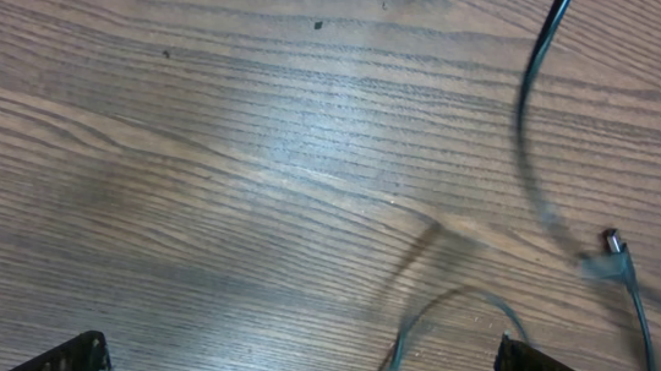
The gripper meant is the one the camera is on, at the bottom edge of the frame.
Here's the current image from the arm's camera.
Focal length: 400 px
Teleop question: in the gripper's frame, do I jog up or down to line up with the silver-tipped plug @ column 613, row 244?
down
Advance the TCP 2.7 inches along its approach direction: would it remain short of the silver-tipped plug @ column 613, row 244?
yes
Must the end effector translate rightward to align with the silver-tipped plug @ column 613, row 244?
yes
